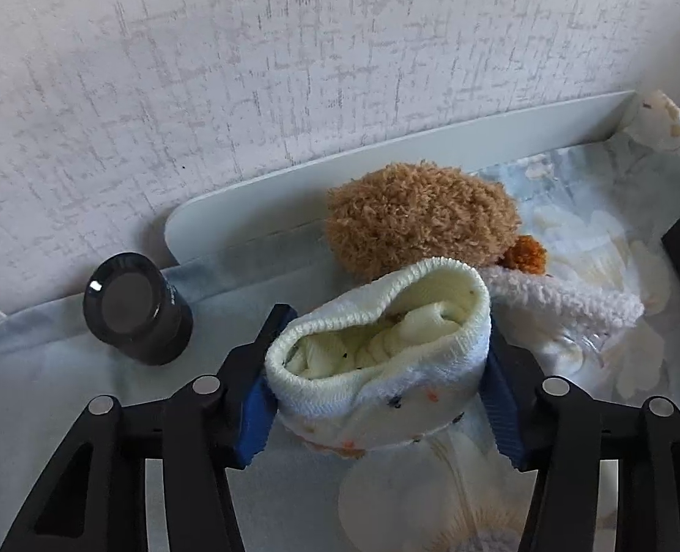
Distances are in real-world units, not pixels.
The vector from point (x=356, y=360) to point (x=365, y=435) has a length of 2.1cm.
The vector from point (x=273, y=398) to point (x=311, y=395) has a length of 1.2cm.
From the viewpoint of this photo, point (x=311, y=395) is 8.5cm away.
